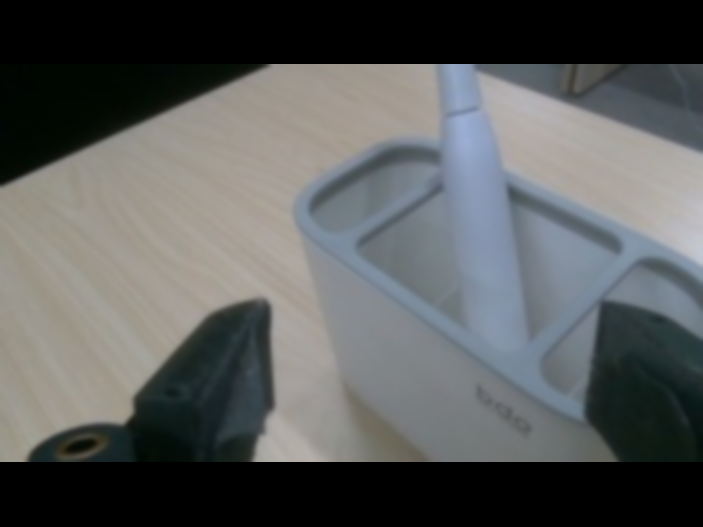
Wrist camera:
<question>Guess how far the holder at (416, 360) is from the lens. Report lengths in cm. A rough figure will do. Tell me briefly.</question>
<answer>Its depth is about 18 centimeters.</answer>
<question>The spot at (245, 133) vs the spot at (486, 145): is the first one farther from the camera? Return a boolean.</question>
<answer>true</answer>
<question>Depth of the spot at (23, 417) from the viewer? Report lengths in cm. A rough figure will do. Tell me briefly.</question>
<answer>Maybe 29 centimeters.</answer>
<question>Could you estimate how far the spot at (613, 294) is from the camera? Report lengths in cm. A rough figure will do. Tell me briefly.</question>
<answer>The spot at (613, 294) sits about 17 centimeters away.</answer>
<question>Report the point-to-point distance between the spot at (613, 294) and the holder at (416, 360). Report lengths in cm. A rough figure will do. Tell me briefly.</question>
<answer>7 centimeters or so.</answer>
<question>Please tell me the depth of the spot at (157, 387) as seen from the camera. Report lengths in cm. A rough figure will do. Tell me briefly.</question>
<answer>Its depth is about 7 centimeters.</answer>
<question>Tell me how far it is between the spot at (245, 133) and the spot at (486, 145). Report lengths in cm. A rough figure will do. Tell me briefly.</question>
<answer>~32 centimeters</answer>
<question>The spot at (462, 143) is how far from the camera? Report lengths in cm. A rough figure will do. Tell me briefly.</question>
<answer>Maybe 19 centimeters.</answer>
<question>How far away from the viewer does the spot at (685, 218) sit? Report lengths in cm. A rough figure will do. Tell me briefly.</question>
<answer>Approximately 34 centimeters.</answer>
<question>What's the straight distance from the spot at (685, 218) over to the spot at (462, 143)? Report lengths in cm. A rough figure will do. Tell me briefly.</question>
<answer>It's about 23 centimeters.</answer>
